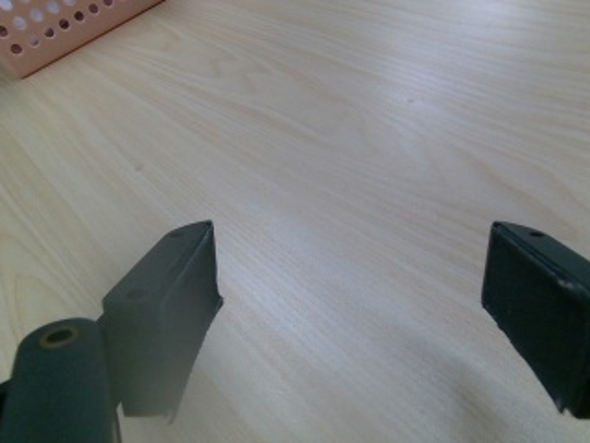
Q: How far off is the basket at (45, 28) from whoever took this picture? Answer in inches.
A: ~13.9 inches
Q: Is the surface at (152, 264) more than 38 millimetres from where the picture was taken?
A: yes
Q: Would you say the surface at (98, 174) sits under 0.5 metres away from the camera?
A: yes
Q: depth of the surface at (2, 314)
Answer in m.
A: ~0.192 metres
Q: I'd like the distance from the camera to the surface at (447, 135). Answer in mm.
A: ~199 millimetres
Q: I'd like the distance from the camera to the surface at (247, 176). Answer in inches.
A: ~8.4 inches
